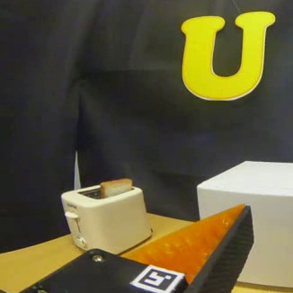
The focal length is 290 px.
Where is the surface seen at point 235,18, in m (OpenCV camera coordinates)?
(0.246, -0.452, 0.805)

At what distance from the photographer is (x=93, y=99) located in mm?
1084

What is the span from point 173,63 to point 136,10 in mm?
314

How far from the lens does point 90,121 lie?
1097 mm

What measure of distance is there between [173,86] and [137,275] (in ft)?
2.844

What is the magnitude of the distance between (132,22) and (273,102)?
2.072 feet

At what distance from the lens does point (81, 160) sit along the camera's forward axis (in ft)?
3.748

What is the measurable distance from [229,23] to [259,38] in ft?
0.398

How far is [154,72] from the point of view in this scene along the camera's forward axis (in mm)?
954

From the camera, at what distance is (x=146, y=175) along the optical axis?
983 mm

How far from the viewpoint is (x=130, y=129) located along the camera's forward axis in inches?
39.60

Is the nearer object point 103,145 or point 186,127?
point 186,127

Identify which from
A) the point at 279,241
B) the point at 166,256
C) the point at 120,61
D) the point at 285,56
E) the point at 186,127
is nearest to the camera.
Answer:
the point at 166,256

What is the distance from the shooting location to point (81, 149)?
1.133 meters

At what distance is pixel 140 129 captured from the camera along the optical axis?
3.236 feet

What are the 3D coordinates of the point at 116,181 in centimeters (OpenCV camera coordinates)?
(-8.0, 9.5, 71.3)

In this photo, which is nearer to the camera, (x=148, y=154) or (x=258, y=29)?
(x=258, y=29)
